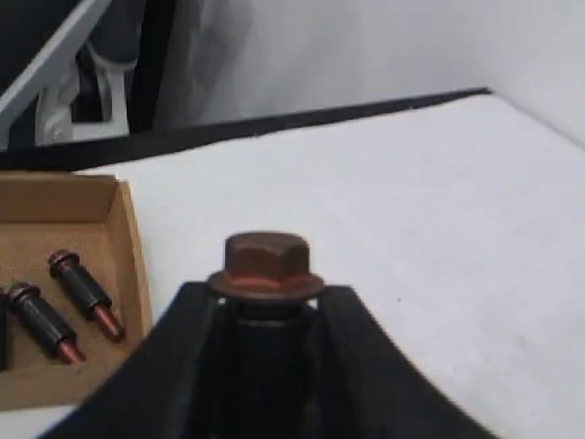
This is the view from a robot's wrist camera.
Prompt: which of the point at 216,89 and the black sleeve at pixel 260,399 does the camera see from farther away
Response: Looks like the point at 216,89.

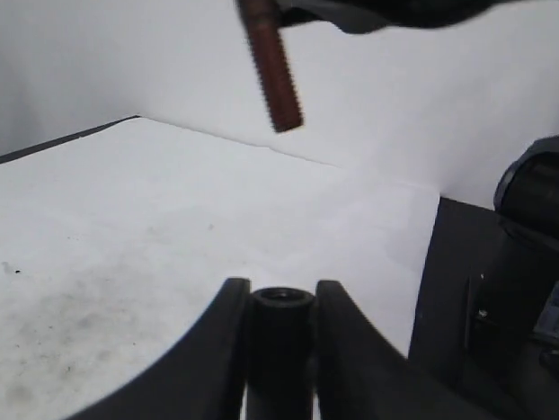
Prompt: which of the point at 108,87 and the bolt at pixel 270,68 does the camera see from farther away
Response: Looks like the point at 108,87.

